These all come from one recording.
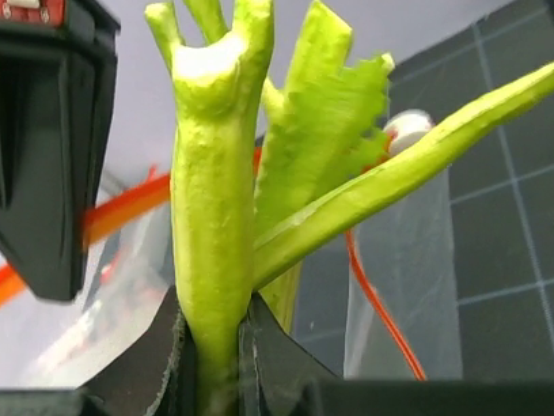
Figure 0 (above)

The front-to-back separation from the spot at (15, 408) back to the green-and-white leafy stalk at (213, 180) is 6.9 centimetres.
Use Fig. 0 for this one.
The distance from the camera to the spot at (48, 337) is 76.3 centimetres.
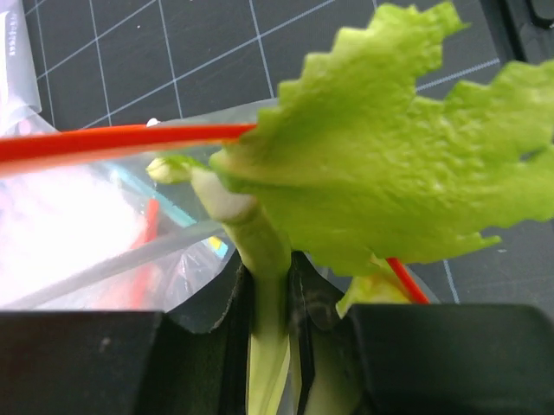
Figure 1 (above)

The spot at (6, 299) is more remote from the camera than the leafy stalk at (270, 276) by 35.8 centimetres.
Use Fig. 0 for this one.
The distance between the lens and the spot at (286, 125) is 14.4 centimetres.
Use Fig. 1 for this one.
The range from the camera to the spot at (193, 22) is 36.2 centimetres.
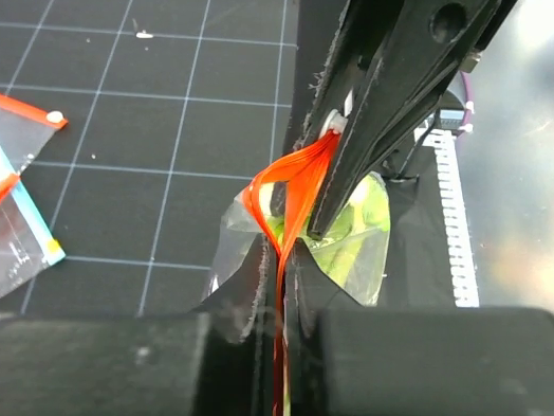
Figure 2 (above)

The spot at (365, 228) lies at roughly 18.1 centimetres from the camera.
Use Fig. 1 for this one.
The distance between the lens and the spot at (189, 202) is 35.9 centimetres.
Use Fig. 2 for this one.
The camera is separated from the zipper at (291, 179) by 13.6 centimetres.
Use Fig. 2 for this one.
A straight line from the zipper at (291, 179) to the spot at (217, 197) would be 31.6 centimetres long.
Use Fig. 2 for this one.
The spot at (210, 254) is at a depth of 41.6 centimetres.
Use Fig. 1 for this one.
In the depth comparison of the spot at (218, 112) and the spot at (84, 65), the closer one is the spot at (218, 112).
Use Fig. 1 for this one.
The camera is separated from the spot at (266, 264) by 11.4 centimetres.
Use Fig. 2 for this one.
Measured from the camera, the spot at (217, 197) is 44.4 centimetres away.
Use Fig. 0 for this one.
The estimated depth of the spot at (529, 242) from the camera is 42.2 centimetres.
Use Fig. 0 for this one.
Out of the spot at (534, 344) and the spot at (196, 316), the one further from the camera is the spot at (534, 344).
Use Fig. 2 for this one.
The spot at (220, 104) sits 49.9 centimetres from the camera.
